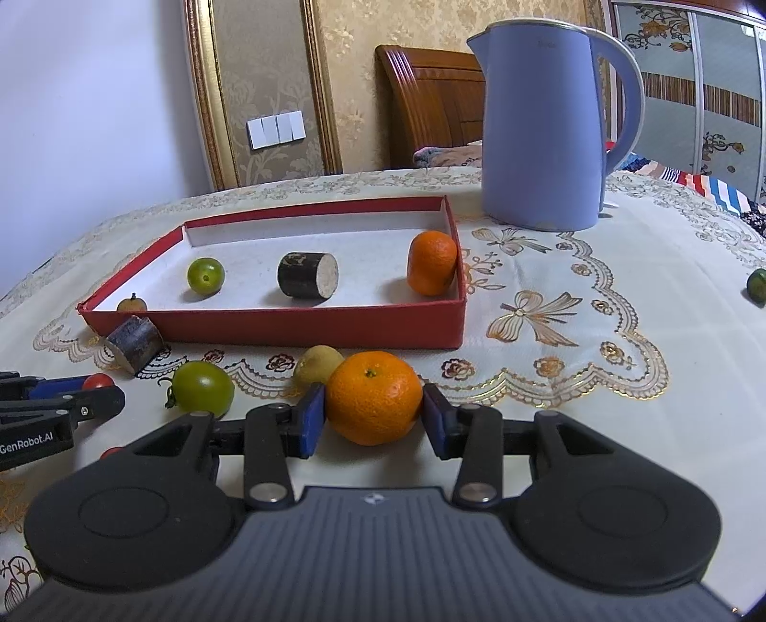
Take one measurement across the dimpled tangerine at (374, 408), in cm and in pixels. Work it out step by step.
Actual size: about 3.7 cm
Endpoints: (373, 351), (375, 445)
Size in pixels = sqrt((375 - 373)^2 + (445 - 351)^2) = 94 px
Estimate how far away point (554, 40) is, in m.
0.249
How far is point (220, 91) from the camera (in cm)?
81.4
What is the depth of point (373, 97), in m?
1.130
